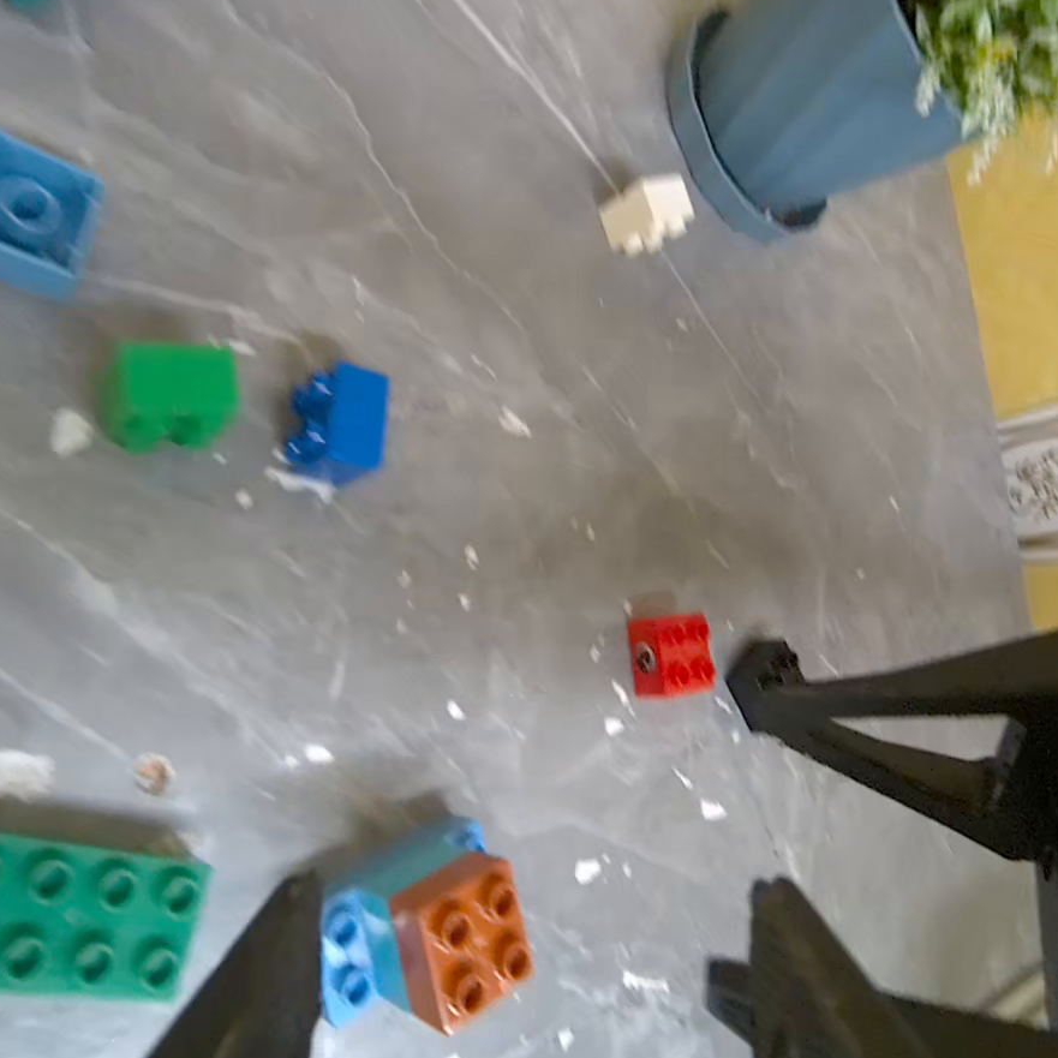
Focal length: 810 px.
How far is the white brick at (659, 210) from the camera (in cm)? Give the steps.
True span ≈ 4.4 cm
Opposite edges: (603, 227), (692, 201)
Span in the image = √((692 - 603)² + (227 - 201)²) = 93 px
Distance from the camera = focal length · true span / span in the image = 810 · 4.4 / 93 = 38.3 cm
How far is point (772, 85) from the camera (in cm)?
41.9
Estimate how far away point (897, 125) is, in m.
0.40
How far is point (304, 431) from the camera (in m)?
0.26
